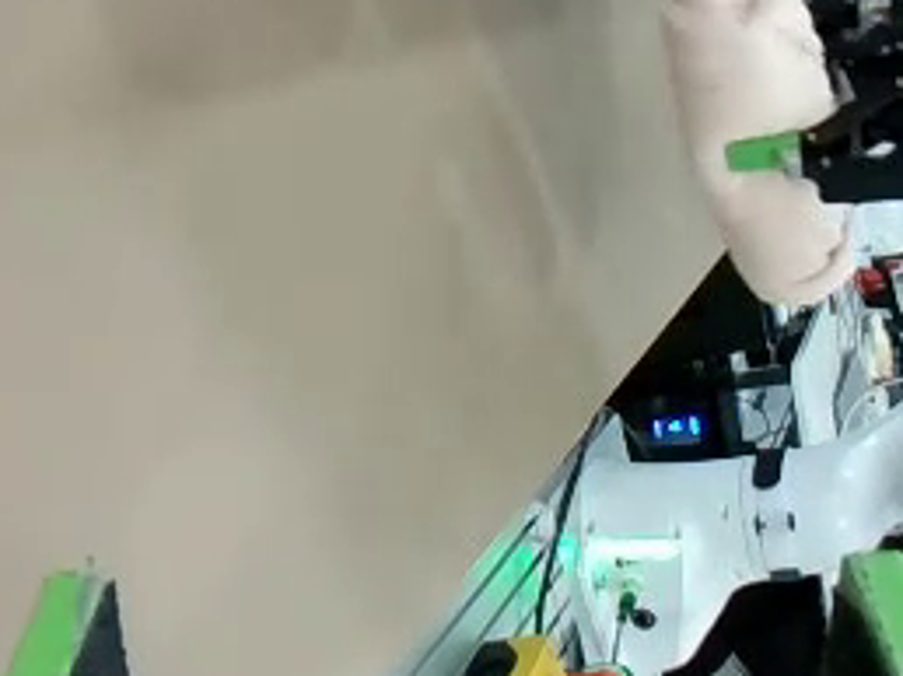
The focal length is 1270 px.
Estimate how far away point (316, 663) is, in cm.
42.4
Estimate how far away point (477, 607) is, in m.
0.885
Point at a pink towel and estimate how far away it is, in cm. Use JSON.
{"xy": [736, 29], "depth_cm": 61.1}
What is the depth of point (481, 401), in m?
0.588
